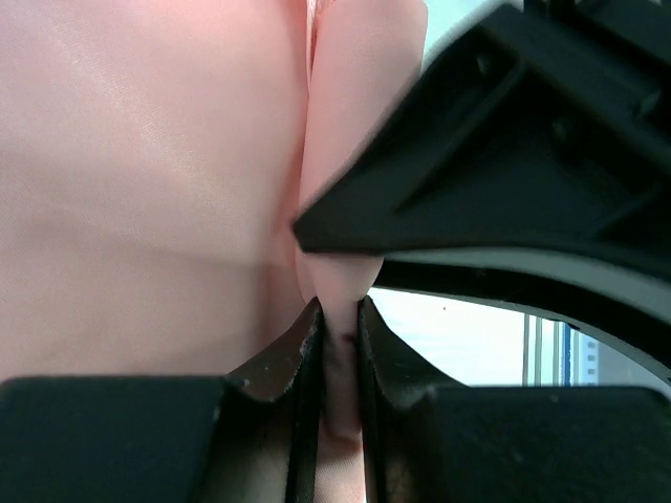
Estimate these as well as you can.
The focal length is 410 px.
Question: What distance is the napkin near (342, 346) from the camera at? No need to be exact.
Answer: 13 cm from the camera.

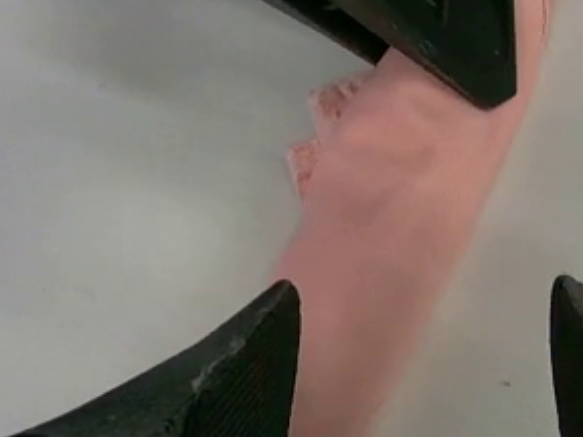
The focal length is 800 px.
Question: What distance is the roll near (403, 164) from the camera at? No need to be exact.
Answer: 20 cm from the camera.

